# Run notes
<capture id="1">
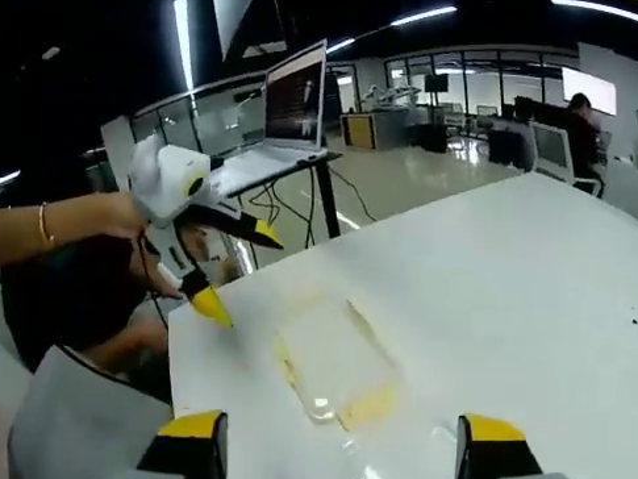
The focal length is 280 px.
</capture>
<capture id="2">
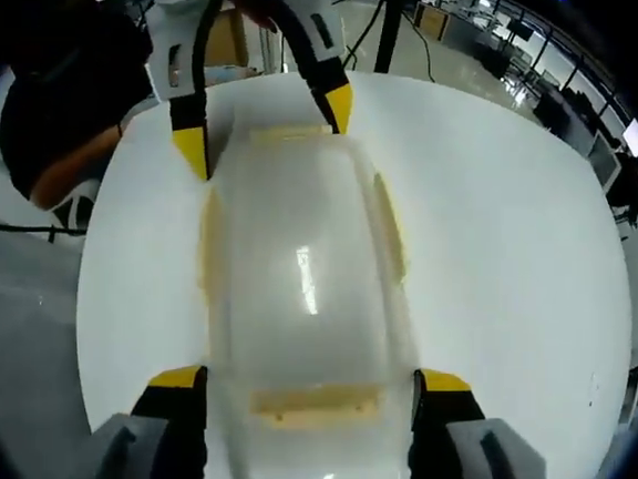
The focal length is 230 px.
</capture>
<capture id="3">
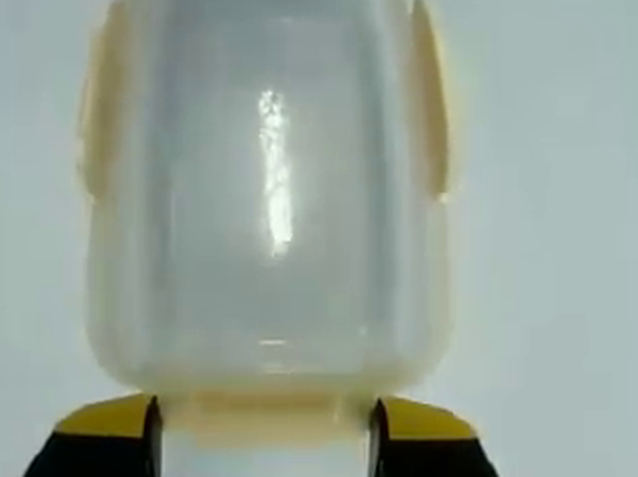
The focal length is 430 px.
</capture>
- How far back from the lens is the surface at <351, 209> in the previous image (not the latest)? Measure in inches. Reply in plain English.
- Seen from the camera, the surface at <351, 209> in the previous image (not the latest) lies at a depth of 6.0 inches.
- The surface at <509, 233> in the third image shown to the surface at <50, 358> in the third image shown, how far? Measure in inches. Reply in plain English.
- distance from the surface at <509, 233> in the third image shown to the surface at <50, 358> in the third image shown is roughly 9.3 inches
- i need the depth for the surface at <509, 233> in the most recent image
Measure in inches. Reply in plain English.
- In camera coordinates, the surface at <509, 233> in the most recent image has a depth of 8.0 inches.
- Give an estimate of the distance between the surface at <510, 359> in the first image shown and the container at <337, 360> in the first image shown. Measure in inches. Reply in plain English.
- The actual distance between the surface at <510, 359> in the first image shown and the container at <337, 360> in the first image shown is close to 7.8 inches.
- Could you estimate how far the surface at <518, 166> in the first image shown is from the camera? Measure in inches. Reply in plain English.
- Seen from the camera, the surface at <518, 166> in the first image shown lies at a depth of 119.8 inches.
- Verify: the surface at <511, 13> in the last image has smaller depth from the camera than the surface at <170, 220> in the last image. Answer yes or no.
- No.
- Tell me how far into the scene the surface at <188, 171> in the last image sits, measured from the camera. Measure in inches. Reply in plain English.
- From where the picture was taken, the surface at <188, 171> in the last image is about 7.2 inches away.
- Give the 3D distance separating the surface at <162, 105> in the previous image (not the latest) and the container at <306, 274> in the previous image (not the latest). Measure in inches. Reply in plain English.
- Straight-line distance, the surface at <162, 105> in the previous image (not the latest) to the container at <306, 274> in the previous image (not the latest): 10.9 inches.
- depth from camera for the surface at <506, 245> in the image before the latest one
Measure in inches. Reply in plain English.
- In camera coordinates, the surface at <506, 245> in the image before the latest one has a depth of 6.0 inches.
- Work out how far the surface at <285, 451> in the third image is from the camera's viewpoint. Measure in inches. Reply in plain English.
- The surface at <285, 451> in the third image is at a depth of 7.2 inches.
